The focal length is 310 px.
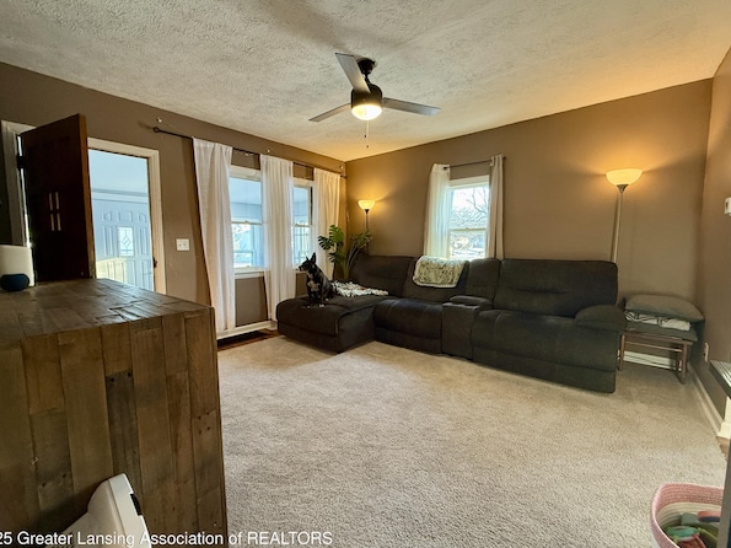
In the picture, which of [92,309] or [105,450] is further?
[92,309]

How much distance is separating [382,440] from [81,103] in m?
3.79

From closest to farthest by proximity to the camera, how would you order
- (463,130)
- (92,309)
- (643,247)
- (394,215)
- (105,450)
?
1. (105,450)
2. (92,309)
3. (643,247)
4. (463,130)
5. (394,215)

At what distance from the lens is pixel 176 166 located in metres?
3.43

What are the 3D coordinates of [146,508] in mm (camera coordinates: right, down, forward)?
(-695, 743, 994)

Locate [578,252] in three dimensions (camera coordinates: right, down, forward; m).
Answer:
(2.32, -0.24, 3.34)

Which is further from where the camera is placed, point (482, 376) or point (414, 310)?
point (414, 310)

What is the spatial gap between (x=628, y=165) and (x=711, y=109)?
64 cm

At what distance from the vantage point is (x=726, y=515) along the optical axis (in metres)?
0.71

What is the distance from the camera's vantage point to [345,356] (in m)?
3.25

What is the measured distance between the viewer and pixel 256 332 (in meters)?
4.29

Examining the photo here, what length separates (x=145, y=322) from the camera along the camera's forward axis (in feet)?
3.14

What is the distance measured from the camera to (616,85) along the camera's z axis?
8.91 feet

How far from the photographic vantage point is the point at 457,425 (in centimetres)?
204

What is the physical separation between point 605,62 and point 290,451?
3.56 metres

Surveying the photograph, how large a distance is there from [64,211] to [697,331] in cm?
507

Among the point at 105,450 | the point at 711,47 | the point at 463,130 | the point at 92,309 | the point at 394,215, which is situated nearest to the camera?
the point at 105,450

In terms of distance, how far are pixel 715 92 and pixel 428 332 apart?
3.16m

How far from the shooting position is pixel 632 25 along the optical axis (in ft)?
6.33

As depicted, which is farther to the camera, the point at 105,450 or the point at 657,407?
the point at 657,407

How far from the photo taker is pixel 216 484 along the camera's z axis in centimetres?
116

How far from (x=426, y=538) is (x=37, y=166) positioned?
3517mm

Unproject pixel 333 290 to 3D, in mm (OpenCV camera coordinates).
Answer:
(-391, 202, 3806)
